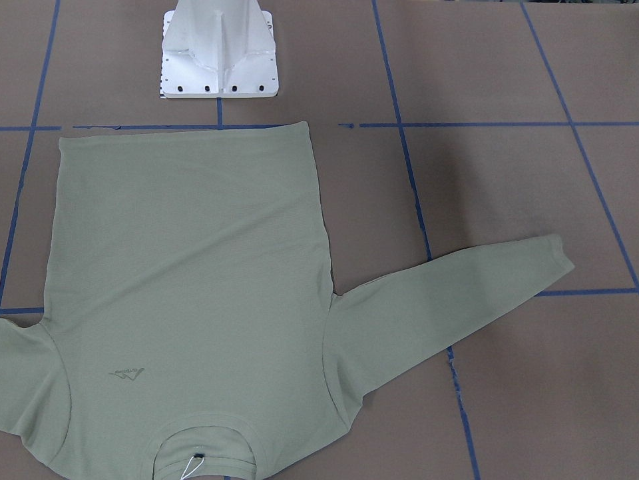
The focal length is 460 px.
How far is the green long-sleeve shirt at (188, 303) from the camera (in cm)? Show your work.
Real size ≈ 50.7 cm
Edge pixels: (46, 303), (331, 303)
Apparent size = 331 - 46 = 285 px
Depth = focal length * real size / apparent size = 460 * 50.7 / 285 = 81.8 cm
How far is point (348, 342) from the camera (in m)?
0.811
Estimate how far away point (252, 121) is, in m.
1.008
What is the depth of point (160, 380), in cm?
77.2
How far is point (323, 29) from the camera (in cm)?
113.5
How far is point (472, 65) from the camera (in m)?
1.112
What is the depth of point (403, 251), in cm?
88.9
